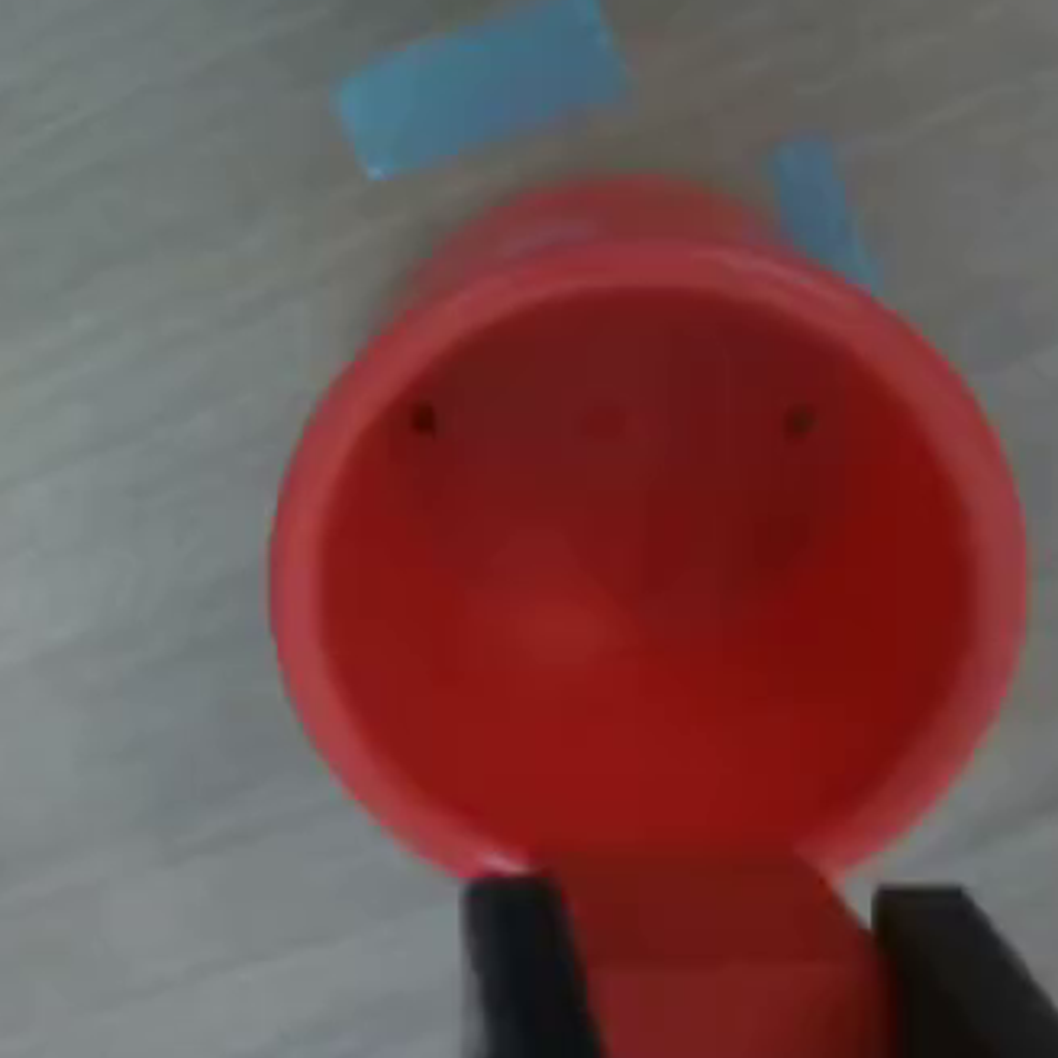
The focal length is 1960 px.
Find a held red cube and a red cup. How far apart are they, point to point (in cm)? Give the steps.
Held red cube: pixel (714, 975), depth: about 14.7 cm
Red cup: pixel (643, 524), depth: about 32.0 cm
Gap in the image plane: about 2.7 cm
Depth gap = 32.0 - 14.7 = 17.3 cm
Total distance = sqrt(gap in the image plane^2 + depth gap^2) = sqrt(2.7^2 + 17.3^2) = 17.5 cm
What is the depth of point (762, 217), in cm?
30.6
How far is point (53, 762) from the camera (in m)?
0.349
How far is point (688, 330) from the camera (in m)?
0.310
